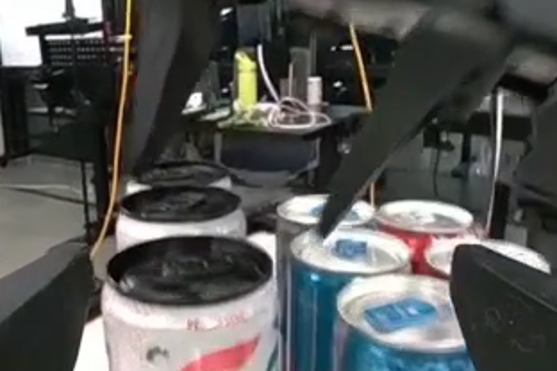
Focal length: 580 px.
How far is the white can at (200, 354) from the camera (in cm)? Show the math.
Actual size ~ 5.4 cm
Endpoints: (107, 361), (278, 349)
Apparent size = sqrt((278 - 107)**2 + (361 - 349)**2) = 171 px
Distance from the camera = focal length * actual size / apparent size = 580 * 5.4 / 171 = 18.3 cm
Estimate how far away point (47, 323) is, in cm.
8.6
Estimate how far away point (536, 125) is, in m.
0.582
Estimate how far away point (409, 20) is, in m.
0.195
